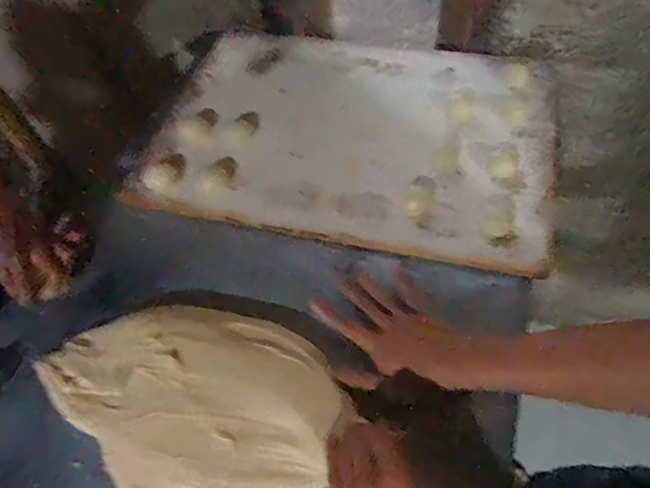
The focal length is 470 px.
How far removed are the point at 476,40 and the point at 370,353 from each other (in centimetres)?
60.9

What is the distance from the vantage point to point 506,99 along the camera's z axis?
28.32 inches

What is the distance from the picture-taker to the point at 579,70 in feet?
2.539

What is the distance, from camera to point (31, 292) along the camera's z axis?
0.605 meters

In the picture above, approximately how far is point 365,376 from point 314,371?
5.4 centimetres

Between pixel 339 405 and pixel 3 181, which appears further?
pixel 3 181

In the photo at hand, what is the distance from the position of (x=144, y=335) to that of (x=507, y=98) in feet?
2.038

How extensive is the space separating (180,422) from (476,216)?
433mm

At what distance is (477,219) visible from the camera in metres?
0.615

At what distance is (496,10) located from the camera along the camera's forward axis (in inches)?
29.42

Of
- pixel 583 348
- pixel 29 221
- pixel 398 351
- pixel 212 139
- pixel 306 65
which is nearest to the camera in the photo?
pixel 583 348

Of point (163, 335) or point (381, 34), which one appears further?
point (381, 34)

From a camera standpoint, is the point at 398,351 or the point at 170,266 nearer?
the point at 398,351

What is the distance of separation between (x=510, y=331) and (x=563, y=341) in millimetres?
93

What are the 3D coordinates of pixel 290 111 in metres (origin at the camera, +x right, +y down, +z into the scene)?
(-0.059, -0.226, 0.794)

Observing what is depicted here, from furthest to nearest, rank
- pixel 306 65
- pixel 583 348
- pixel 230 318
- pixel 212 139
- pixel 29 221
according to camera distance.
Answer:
1. pixel 306 65
2. pixel 212 139
3. pixel 29 221
4. pixel 230 318
5. pixel 583 348

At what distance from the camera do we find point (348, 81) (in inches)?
31.96

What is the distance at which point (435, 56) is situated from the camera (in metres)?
0.804

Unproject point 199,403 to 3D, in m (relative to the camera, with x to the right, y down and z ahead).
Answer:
(-0.127, 0.161, 0.482)

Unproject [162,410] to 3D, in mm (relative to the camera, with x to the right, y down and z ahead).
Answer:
(-165, 170, 485)

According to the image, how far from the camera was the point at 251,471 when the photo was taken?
1.497 feet

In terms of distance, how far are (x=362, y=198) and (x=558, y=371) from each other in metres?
0.330

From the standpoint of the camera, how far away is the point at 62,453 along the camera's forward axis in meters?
0.514
